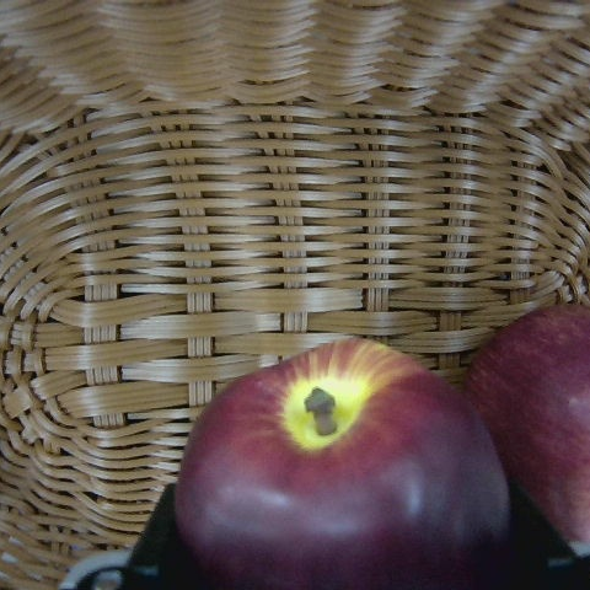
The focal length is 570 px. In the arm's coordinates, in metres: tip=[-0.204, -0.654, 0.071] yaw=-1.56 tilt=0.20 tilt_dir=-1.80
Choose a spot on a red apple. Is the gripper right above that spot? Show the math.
Red apple: at (371, 488)
Going straight down, the gripper lands at: (295, 418)
Error right in the image ≈ -0.005 m (measured parallel to the ground, though from here the point appears right of the landing spot)
Error up in the image ≈ 0.026 m (measured parallel to the ground, though from here the point appears below the landing spot)
Image right, in the arm's axes = (cos(yaw), sin(yaw)) = (cos(-1.56), sin(-1.56)) = (0.011, -1.000)
Image up, in the arm's axes = (-sin(yaw), cos(yaw)) = (1.000, 0.011)
Move = error right · image right + error up · image up = -0.005 · (0.011, -1.000) + 0.026 · (1.000, 0.011) = (0.026, 0.005) m
Target = tip + move = (-0.204, -0.654) + (0.026, 0.005) = (-0.178, -0.649) m
Length of the move = √(0.026² + 0.005²) = 0.026 m
Lined up (within 0.02 m)? 0.026 ≥ 0.02, so no
